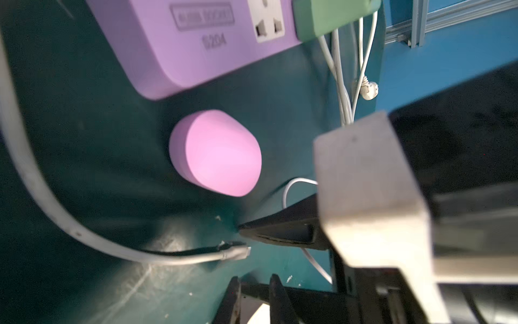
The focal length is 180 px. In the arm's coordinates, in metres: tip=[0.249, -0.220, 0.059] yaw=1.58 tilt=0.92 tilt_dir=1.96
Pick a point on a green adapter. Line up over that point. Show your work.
Green adapter: at (319, 16)
Spot straight below the gripper: (201, 246)
Offset right in the image ~ 0.060 m
Offset up in the image ~ 0.139 m
Image right, in the arm's axes = (cos(yaw), sin(yaw)) = (cos(1.58), sin(1.58)) = (-0.009, 1.000)
Image up, in the arm's axes = (-sin(yaw), cos(yaw)) = (-1.000, -0.009)
Move = offset right * image right + offset up * image up = 0.060 * (-0.009, 1.000) + 0.139 * (-1.000, -0.009) = (-0.140, 0.059) m
New position = tip + move = (0.249, -0.220) + (-0.140, 0.059) = (0.109, -0.161) m
Length of the move = sqrt((-0.140)**2 + 0.059**2) = 0.152 m
Lined up before moving (within 0.02 m)? 0.152 >= 0.02, so no
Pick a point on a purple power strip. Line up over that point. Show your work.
Purple power strip: at (179, 43)
Spot straight below the gripper: (201, 246)
Offset right in the image ~ -0.025 m
Offset up in the image ~ 0.101 m
Image right, in the arm's axes = (cos(yaw), sin(yaw)) = (cos(1.58), sin(1.58)) = (-0.009, 1.000)
Image up, in the arm's axes = (-sin(yaw), cos(yaw)) = (-1.000, -0.009)
Move = offset right * image right + offset up * image up = -0.025 * (-0.009, 1.000) + 0.101 * (-1.000, -0.009) = (-0.101, -0.026) m
New position = tip + move = (0.249, -0.220) + (-0.101, -0.026) = (0.148, -0.246) m
Length of the move = sqrt((-0.101)**2 + (-0.026)**2) = 0.104 m
Lined up before moving (within 0.02 m)? 0.104 >= 0.02, so no
